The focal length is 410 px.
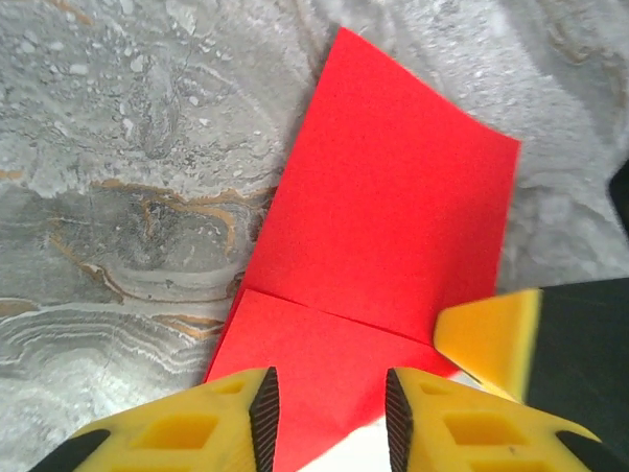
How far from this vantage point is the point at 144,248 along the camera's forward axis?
12.5 cm

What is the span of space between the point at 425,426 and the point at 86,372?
0.101 meters

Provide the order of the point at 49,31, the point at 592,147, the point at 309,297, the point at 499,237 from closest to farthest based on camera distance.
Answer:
1. the point at 49,31
2. the point at 309,297
3. the point at 499,237
4. the point at 592,147

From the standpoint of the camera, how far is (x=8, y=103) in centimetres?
11.1

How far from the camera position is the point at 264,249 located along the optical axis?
13.9 centimetres

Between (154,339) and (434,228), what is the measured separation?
4.33 inches

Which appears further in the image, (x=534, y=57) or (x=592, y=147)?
(x=592, y=147)

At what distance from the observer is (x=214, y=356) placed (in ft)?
0.442

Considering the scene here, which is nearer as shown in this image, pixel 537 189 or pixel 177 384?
pixel 177 384

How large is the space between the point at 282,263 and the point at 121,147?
0.061 metres

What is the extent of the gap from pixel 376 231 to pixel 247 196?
0.050 meters

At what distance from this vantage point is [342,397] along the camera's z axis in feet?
0.493

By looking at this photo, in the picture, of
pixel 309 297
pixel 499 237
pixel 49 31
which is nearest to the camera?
pixel 49 31

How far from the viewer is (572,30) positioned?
0.663 ft

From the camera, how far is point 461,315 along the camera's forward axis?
14.7cm

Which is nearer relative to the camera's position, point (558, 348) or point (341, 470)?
point (558, 348)

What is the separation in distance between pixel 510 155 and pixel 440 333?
0.299ft

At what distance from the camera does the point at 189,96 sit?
5.08 inches

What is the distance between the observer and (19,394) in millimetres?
113

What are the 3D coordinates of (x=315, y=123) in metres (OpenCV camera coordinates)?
(0.000, -0.040, 0.145)

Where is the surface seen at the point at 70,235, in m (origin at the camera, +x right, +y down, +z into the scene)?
(-0.069, 0.000, 0.117)

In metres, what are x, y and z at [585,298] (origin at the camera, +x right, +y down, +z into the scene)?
(0.082, 0.019, 0.121)

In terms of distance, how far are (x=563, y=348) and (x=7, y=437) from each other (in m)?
0.159
